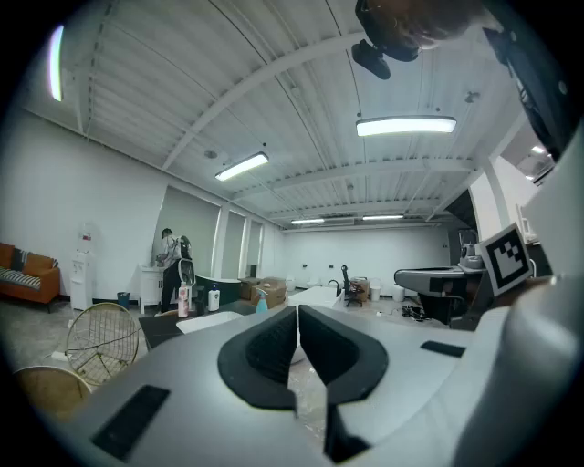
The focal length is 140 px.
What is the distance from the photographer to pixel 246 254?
170.02 inches

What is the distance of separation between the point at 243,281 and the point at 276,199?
246.2 centimetres

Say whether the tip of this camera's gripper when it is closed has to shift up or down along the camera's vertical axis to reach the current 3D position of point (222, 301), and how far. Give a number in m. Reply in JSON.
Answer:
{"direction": "down", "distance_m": 1.534}

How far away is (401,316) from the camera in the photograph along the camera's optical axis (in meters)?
2.239

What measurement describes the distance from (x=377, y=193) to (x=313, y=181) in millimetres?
1757

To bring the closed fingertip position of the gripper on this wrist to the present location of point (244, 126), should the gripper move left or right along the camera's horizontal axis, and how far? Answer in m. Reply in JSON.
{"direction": "left", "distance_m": 0.682}

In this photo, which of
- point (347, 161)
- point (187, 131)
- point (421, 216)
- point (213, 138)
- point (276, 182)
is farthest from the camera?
point (421, 216)

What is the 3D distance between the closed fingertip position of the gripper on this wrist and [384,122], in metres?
1.776

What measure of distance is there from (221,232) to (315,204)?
280.7 cm

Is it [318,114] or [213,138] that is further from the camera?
[213,138]

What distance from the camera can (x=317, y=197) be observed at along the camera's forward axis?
3.584 metres

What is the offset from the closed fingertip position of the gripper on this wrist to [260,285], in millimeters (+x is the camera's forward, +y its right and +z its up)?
(3262, -861, -1305)

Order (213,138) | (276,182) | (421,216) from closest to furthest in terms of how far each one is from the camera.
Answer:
1. (213,138)
2. (276,182)
3. (421,216)

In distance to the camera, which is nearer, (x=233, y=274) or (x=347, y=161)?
(x=347, y=161)

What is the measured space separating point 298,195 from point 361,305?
137.74 inches

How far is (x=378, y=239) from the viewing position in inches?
179.40

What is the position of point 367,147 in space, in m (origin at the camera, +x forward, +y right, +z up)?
(1.756, 1.123, 1.318)

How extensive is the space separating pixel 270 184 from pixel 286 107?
5.964 ft

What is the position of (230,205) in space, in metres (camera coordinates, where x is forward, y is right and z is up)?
(3.850, -1.882, 0.829)

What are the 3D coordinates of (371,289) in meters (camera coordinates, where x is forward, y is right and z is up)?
(3.876, 2.493, -1.797)

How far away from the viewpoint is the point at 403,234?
4.182m

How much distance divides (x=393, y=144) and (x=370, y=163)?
0.534 meters

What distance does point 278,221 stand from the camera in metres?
5.539

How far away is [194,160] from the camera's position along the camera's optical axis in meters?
2.169

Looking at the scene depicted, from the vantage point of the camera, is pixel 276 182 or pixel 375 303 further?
pixel 375 303

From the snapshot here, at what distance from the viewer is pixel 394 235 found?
170.26 inches

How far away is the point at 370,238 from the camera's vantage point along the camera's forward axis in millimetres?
4675
